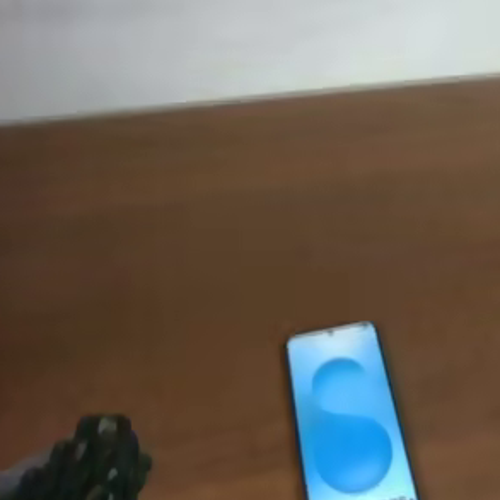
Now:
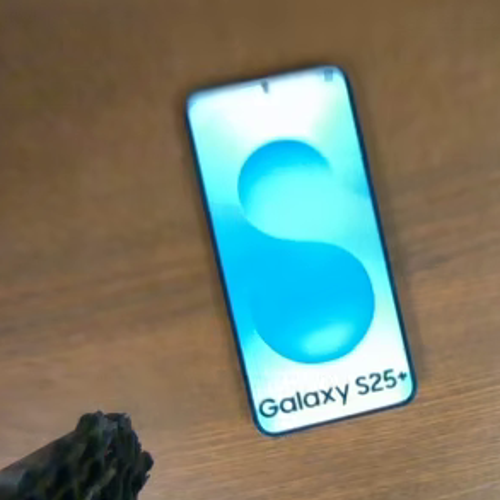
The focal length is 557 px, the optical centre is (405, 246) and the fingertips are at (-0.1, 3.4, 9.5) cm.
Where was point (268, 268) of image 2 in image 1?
[327, 432]
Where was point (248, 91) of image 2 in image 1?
[321, 335]
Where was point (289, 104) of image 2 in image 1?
[343, 341]
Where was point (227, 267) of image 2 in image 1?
[302, 432]
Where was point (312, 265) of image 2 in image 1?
[354, 429]
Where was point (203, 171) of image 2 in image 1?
[293, 377]
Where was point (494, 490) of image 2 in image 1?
out of view
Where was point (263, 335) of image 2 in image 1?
[321, 473]
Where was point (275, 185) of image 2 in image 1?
[333, 383]
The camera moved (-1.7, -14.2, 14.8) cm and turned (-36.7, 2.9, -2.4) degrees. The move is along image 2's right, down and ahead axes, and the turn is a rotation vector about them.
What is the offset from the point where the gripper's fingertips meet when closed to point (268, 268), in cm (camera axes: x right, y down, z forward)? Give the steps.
In image 1: (327, 432)
Lens distortion: small
Corrected for the turn = (327, 432) rotated by (36.7, -2.9, 2.4) degrees = (297, 58)
Parallax in y = 58 − 268 = -210 px
Pixels from centre = 58 − 246 = -188 px
Depth = (focal length × move down − pixels from centre × move ahead) ÷ parallax = (557 × (-14.2) − (-188) × 14.8) ÷ (-210) = (-7909.4 − (-2782.4)) ÷ (-210) = -5127 ÷ (-210) = 24.4 cm
Right of the camera = (x − centre x) × depth ÷ focal length = (268 − 405) × 24.4 ÷ 557 = -6.0 cm
Down from the camera = (y − centre y) × depth ÷ focal length = (268 − 246) × 24.4 ÷ 557 = 1.0 cm
From the fingertips = (right, down, depth) − fingertips = (-6.0, 1.0, 24.4) − (-0.1, 3.4, 9.5) = (-5.9, -2.4, 14.9) cm
Between the fingers? no
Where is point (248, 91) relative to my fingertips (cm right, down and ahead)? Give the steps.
In image 1: (321, 335)
Lens distortion: small
Corrected for the turn = (321, 335) rotated by (36.7, -2.9, 2.4) degrees = (283, -52)
Parallax in y = -52 − 91 = -143 px
Pixels from centre = -52 − 246 = -298 px
Depth = (focal length × move down − pixels from centre × move ahead) ÷ parallax = (557 × (-14.2) − (-298) × 14.8) ÷ (-143) = (-7909.4 − (-4410.4)) ÷ (-143) = -3499 ÷ (-143) = 24.5 cm
Right of the camera = (x − centre x) × depth ÷ focal length = (248 − 405) × 24.5 ÷ 557 = -6.9 cm
Down from the camera = (y − centre y) × depth ÷ focal length = (91 − 246) × 24.5 ÷ 557 = -6.8 cm
From the fingertips = (right, down, depth) − fingertips = (-6.9, -6.8, 24.5) − (-0.1, 3.4, 9.5) = (-6.8, -10.2, 15.0) cm
Between the fingers? no
